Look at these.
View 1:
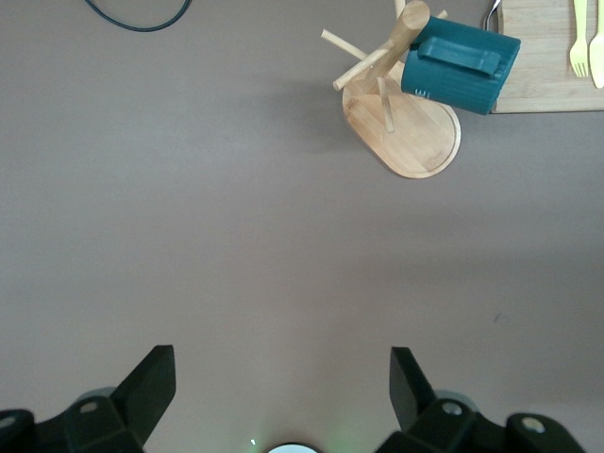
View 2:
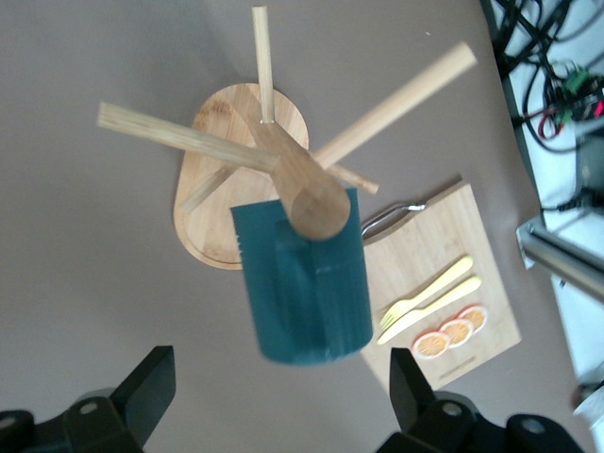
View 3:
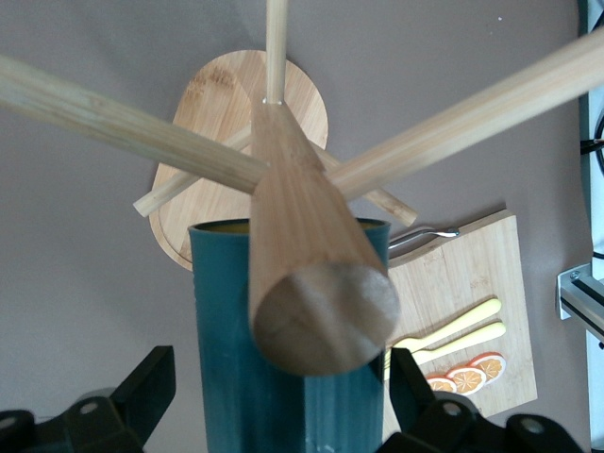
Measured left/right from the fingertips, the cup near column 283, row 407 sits 0.2 inches to the right.
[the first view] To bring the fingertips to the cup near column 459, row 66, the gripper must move 6.3 inches to the right, 8.1 inches up and 8.2 inches forward.
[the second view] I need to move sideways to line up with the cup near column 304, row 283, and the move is 0.4 inches to the right.
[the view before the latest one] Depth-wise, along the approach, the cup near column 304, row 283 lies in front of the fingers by 0.2 inches.
